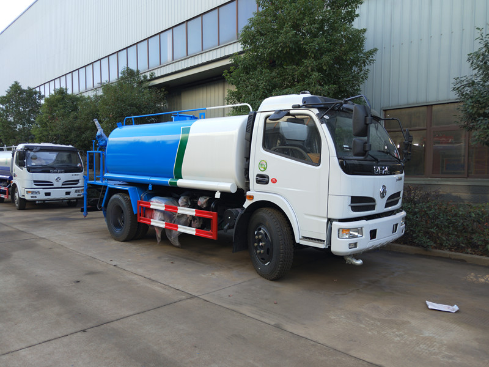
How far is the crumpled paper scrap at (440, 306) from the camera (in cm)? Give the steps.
Edges: (426, 304), (459, 309)
True size ≈ 36.6 cm
Apparent size = sqrt((459 - 426)^2 + (309 - 304)^2) = 33 px
Focal length ≈ 350 px
Depth = focal length * true size / apparent size = 350 * 36.6 / 33 = 388.2 cm
